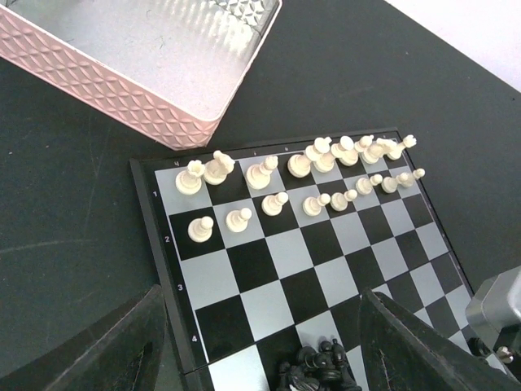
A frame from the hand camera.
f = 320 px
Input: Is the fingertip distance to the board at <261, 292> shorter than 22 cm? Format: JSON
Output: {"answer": true}
